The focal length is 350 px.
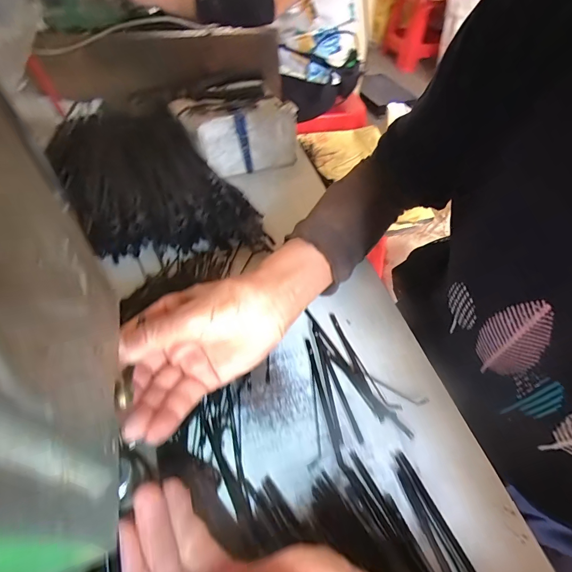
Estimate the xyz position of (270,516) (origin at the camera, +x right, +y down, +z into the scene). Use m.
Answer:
(-0.008, 0.144, 0.242)

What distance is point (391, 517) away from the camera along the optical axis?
0.781 feet

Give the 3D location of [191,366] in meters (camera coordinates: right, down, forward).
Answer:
(-0.064, 0.054, 0.261)

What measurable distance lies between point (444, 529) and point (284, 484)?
10.9 cm

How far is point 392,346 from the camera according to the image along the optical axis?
30.8cm

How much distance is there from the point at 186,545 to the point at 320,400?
0.126 meters

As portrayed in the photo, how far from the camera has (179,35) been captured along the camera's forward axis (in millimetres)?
478

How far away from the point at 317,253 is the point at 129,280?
0.190 metres

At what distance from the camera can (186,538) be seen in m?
0.193

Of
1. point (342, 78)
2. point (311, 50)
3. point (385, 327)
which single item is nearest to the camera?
point (385, 327)

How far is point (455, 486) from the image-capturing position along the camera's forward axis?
24.9cm

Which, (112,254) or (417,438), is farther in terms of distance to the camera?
(112,254)

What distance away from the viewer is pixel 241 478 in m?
0.255

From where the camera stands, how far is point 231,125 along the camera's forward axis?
40.5 centimetres

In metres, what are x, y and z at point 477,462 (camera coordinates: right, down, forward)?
(0.140, 0.127, 0.257)

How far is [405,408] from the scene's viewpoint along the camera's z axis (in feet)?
0.906

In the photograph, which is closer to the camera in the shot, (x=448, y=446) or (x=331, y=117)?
(x=448, y=446)

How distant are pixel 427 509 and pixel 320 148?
82.6 centimetres

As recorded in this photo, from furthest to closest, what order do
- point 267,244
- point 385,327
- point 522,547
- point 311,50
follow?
point 311,50 → point 267,244 → point 385,327 → point 522,547

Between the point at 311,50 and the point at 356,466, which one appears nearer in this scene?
the point at 356,466

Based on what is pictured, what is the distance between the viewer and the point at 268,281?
0.260 metres

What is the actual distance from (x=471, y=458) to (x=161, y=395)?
0.222m

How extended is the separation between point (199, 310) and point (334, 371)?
0.124m
